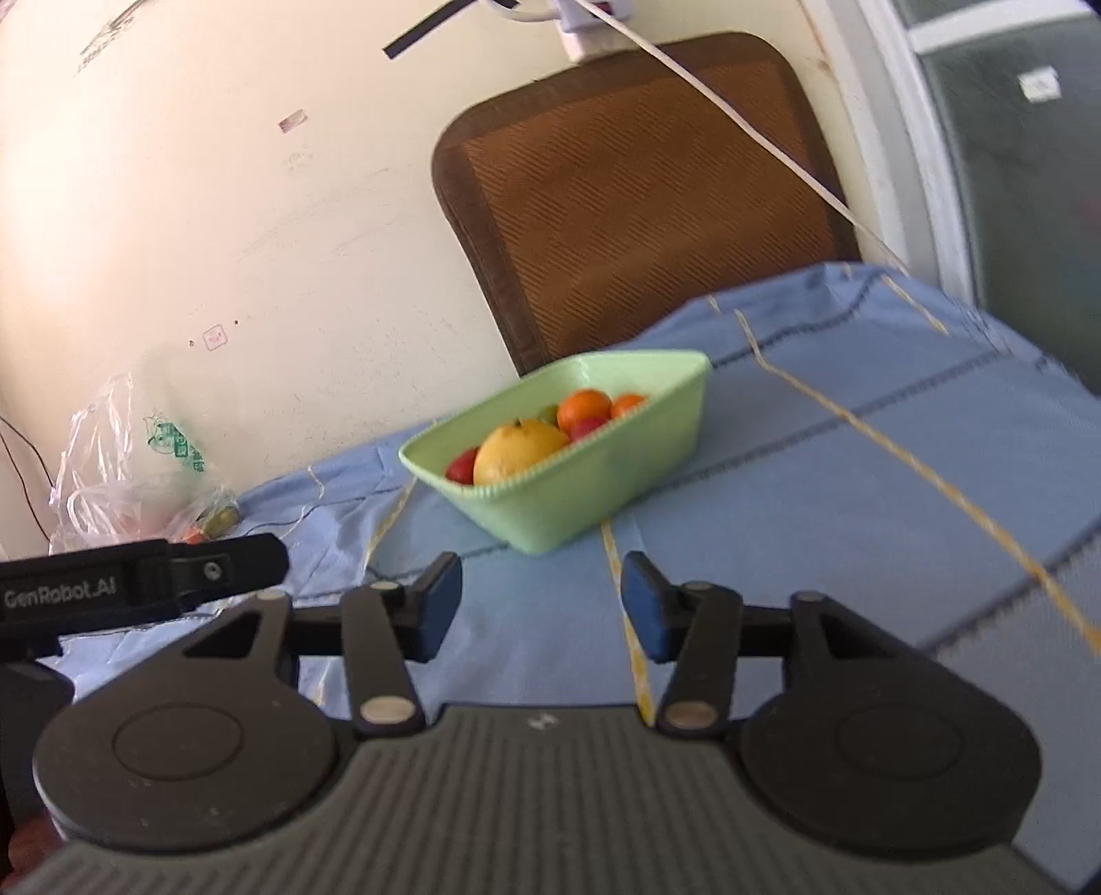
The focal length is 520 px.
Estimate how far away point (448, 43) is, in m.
0.39
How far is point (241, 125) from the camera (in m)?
0.42
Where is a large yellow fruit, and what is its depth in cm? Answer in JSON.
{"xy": [514, 445], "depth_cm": 27.3}
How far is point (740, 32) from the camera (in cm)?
36.1
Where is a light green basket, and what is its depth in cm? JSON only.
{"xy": [583, 482], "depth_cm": 25.5}
